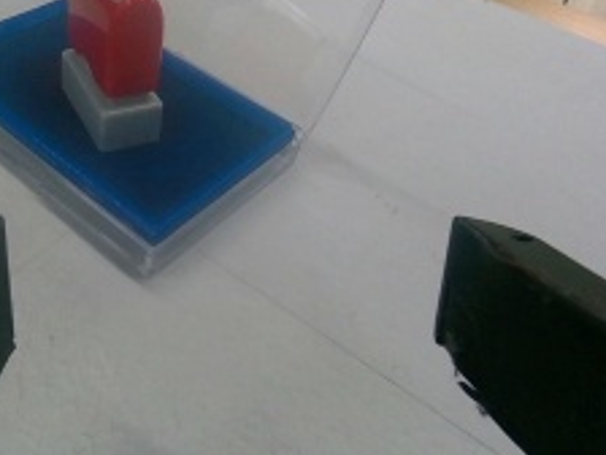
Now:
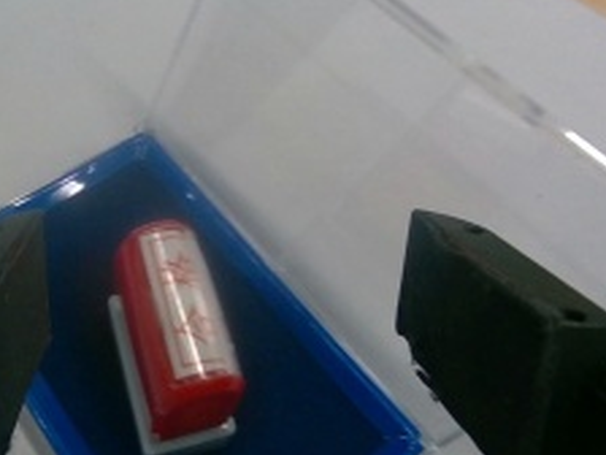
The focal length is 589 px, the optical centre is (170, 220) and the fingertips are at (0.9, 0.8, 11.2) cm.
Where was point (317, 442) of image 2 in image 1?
[222, 136]
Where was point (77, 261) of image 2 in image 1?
[30, 56]
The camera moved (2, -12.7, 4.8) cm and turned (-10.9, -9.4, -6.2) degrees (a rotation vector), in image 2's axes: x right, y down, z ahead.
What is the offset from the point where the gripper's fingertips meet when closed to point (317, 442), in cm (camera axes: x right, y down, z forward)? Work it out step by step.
Same point in image 1: (222, 136)
Lens distortion: small
With the camera's turn undone = (222, 136) rotated by (10.9, 9.4, 6.2) degrees = (343, 25)
Disparity in y = 25 - 442 = -417 px
Pixels from centre = 25 - 220 = -195 px
Depth = (focal length × move down - pixels from centre × move ahead) / disparity = (589 × (-12.7) - (-195) × 4.8) / (-417) = (-7480.3 - (-936)) / (-417) = -6544.3 / (-417) = 15.7 cm
Right of the camera = (x - centre x) × depth / focal length = (317 - 170) × 15.7 / 589 = 3.9 cm
Down from the camera = (y - centre y) × depth / focal length = (442 - 220) × 15.7 / 589 = 5.9 cm
Offset = (right, down, depth) - fingertips = (3.9, 5.9, 15.7) - (0.9, 0.8, 11.2) = (3.0, 5.1, 4.5) cm
Would the fingertips close on that exact spot? no
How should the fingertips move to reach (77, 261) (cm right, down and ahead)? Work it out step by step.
Same point in image 1: (30, 56)
Lens distortion: small
With the camera's turn undone = (30, 56) rotated by (10.9, 9.4, 6.2) degrees = (148, -78)
Disparity in y = -78 - 261 = -339 px
Pixels from centre = -78 - 220 = -298 px
Depth = (focal length × move down - pixels from centre × move ahead) / disparity = (589 × (-12.7) - (-298) × 4.8) / (-339) = (-7480.3 - (-1430.4)) / (-339) = -6049.9 / (-339) = 17.8 cm
Right of the camera = (x - centre x) × depth / focal length = (77 - 170) × 17.8 / 589 = -2.8 cm
Down from the camera = (y - centre y) × depth / focal length = (261 - 220) × 17.8 / 589 = 1.2 cm
Offset = (right, down, depth) - fingertips = (-2.8, 1.2, 17.8) - (0.9, 0.8, 11.2) = (-3.7, 0.4, 6.6) cm
Would the fingertips close on that exact spot? no
